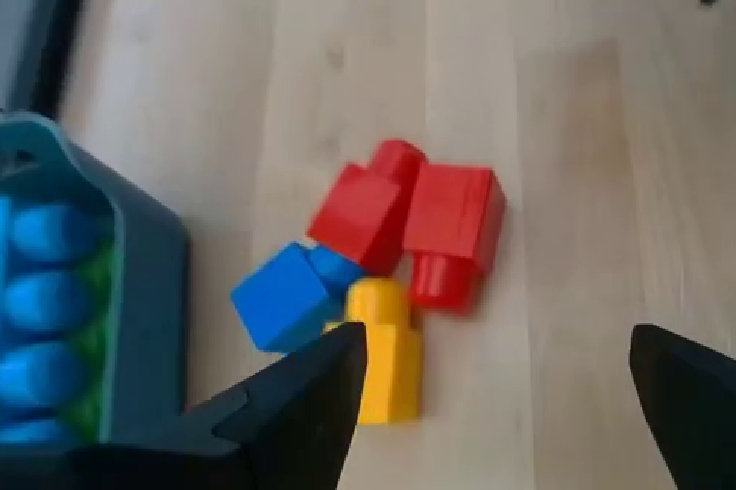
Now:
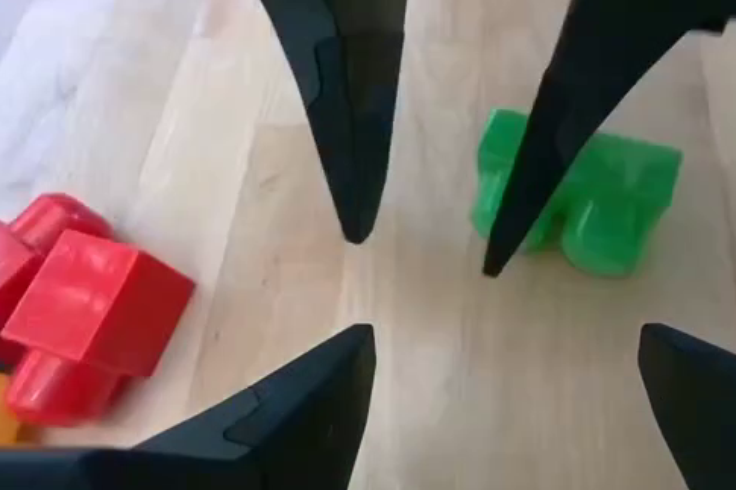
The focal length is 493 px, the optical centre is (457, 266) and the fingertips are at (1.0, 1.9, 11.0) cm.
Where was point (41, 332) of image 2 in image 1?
[431, 240]
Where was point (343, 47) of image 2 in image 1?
out of view
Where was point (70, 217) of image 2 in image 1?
[411, 155]
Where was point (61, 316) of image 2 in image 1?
[443, 225]
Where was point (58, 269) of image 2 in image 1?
[430, 190]
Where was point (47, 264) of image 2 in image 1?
[419, 188]
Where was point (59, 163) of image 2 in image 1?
[354, 119]
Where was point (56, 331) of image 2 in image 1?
[443, 237]
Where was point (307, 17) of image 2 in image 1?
out of view
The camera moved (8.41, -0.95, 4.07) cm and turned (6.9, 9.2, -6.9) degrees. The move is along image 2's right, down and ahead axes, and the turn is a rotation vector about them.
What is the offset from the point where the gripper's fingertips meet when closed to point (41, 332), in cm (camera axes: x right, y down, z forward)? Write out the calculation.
Match in image 1: (431, 240)
Lens distortion: small
Corrected for the turn = (431, 240) rotated by (-6.9, -9.2, 6.9) degrees = (350, 292)
Shift in x = 350 − 41 = 309 px
Pixels from centre = 350 − 457 = -107 px
Depth = (focal length × move right − pixels from centre × move ahead) / shift = (493 × 8.41 − (-107) × 4.07) / 309 = (4146.13 − (-435.49)) / 309 = 4581.62 / 309 = 14.8 cm
Right of the camera ≈ -12.7 cm
Down from the camera ≈ 2.0 cm
Offset = (right, down, depth) − fingertips = (-12.7, 2.0, 14.8) − (1.0, 1.9, 11.0) = (-13.7, 0.1, 3.8) cm
Would the fingertips close on that exact spot? no
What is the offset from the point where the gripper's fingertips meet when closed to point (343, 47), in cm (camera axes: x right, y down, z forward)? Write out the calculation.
Match in image 1: out of view, so can't triangulate
Depth ≈ 10.1 cm
Right of the camera = (x − centre x) × depth / focal length = (343 − 457) × 10.1 / 493 = -2.3 cm
Down from the camera = (y − centre y) × depth / focal length = (47 − 266) × 10.1 / 493 = -4.5 cm
Offset = (right, down, depth) − fingertips = (-2.3, -4.5, 10.1) − (1.0, 1.9, 11.0) = (-3.3, -6.4, -0.9) cm
Would the fingertips close on that exact spot? no
